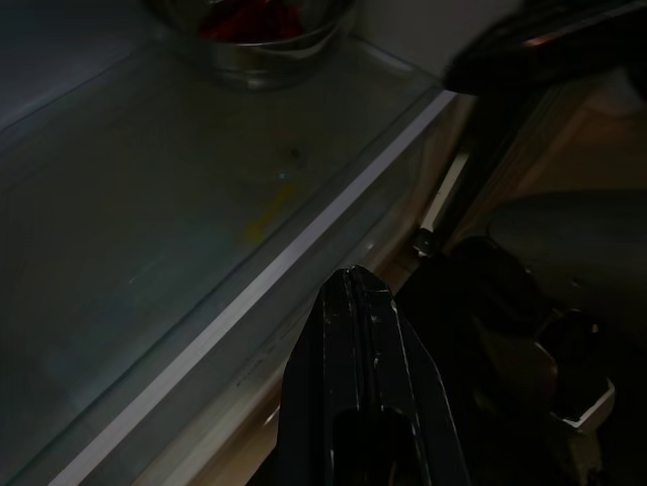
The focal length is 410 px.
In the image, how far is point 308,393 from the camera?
7.1cm

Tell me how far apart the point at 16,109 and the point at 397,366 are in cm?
41.1

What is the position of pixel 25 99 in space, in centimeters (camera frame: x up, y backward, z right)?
(12.2, -34.8, -25.9)

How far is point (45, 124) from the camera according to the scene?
35.1 centimetres

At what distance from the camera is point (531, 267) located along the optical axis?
36.8 centimetres

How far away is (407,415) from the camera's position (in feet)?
0.218

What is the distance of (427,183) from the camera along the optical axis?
1.581 feet

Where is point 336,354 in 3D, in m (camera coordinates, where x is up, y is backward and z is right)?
(-0.020, -0.074, 0.001)

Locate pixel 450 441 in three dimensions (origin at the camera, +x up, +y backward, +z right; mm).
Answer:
(-32, -65, 19)

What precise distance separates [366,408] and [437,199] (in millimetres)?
453

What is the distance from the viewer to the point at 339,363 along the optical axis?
7.2cm

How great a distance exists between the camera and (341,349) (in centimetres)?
7.5

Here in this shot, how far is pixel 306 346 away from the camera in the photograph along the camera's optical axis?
8.1 centimetres

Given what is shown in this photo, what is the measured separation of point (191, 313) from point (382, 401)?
246 millimetres

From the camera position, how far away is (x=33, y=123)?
0.349 metres
